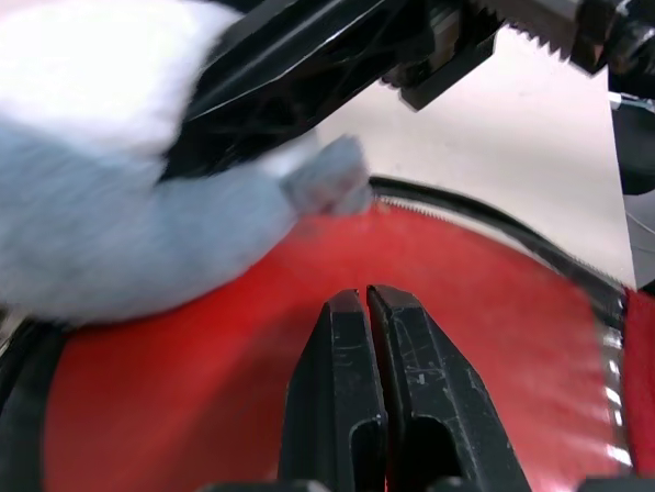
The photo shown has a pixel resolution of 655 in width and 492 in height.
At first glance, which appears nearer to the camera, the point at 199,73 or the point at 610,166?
the point at 199,73

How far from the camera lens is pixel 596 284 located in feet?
0.477

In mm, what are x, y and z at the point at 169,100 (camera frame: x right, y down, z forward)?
(-29, -27, 79)

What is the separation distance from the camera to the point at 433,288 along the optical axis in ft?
0.412

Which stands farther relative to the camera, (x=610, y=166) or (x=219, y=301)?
(x=610, y=166)

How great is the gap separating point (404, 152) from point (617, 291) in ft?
0.360

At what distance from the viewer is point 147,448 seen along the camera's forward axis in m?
0.090

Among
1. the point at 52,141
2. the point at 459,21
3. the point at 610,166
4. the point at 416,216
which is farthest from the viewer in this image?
the point at 610,166

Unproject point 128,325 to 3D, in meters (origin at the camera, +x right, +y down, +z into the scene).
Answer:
(-0.049, 0.020, 0.105)

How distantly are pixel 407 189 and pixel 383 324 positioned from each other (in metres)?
0.102

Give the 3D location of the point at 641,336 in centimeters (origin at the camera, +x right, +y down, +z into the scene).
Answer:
(9.7, 2.8, 13.2)

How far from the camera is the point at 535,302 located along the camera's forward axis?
0.129 metres

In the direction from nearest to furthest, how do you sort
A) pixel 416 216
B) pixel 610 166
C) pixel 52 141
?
pixel 52 141 → pixel 416 216 → pixel 610 166

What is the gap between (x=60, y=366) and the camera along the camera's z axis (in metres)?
0.096

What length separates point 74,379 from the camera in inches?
3.75

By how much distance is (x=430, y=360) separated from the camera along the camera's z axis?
6.7 centimetres

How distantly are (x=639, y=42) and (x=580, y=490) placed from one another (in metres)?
0.065

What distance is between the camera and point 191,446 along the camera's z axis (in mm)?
92

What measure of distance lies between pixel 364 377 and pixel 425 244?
0.259 ft

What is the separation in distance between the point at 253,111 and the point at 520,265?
0.097 meters

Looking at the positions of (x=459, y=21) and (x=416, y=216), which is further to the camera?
(x=416, y=216)

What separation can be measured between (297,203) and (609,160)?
21.4cm

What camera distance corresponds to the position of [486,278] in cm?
13.1
